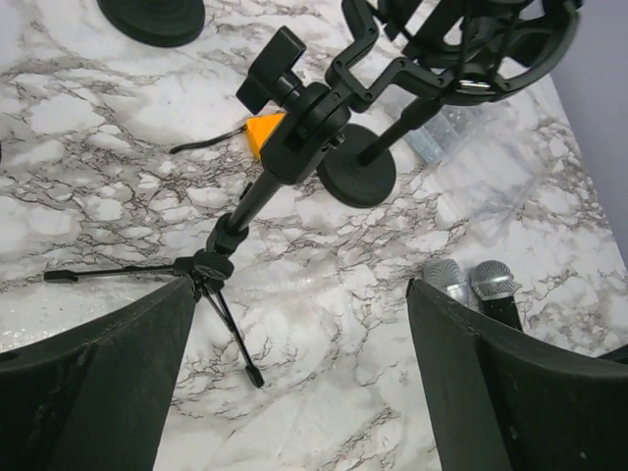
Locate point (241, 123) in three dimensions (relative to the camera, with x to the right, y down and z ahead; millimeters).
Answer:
(-83, -130, 427)

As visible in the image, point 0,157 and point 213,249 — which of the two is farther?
point 0,157

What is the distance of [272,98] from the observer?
0.12m

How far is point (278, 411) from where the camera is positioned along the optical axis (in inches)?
14.05

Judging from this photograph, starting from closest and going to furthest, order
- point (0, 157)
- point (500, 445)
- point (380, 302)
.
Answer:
point (500, 445)
point (0, 157)
point (380, 302)

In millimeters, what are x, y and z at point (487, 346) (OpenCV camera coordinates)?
(37, 23, 83)

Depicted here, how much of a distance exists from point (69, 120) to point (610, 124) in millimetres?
870

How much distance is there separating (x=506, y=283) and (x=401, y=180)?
0.18 metres

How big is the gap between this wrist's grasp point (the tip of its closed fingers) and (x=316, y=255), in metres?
0.27

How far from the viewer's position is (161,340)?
11.8 cm

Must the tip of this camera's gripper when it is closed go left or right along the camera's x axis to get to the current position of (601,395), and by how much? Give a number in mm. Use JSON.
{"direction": "right", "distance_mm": 44}

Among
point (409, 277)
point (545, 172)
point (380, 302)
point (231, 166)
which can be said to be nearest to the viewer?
point (231, 166)

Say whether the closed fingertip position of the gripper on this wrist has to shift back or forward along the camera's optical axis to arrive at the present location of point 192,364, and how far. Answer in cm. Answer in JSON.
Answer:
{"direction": "forward", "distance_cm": 18.8}

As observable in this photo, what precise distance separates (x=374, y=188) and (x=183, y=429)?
0.32m

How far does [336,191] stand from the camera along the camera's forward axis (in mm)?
446

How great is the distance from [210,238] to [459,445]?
17.3 centimetres

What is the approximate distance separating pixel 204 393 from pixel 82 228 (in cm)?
17.8

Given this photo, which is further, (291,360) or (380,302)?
(380,302)

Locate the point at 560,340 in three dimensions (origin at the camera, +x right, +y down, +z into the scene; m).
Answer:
(0.357, 0.146, 0.556)

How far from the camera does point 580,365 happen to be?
0.07m

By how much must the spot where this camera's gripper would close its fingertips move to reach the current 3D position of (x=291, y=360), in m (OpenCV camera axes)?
(-0.018, 0.099, 0.227)

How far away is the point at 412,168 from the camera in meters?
0.52

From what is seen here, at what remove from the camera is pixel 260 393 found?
354 mm

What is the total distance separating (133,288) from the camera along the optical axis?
334 mm

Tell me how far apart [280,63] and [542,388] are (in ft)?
0.35

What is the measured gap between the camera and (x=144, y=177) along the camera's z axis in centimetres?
36.4
